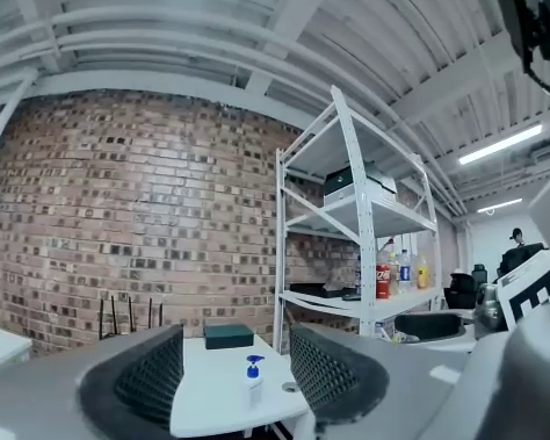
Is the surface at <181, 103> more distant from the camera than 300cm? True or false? false
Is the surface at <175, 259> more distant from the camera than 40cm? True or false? true
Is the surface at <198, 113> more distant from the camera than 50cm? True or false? true
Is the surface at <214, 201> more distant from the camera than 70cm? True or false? true
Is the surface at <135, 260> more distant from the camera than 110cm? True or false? false
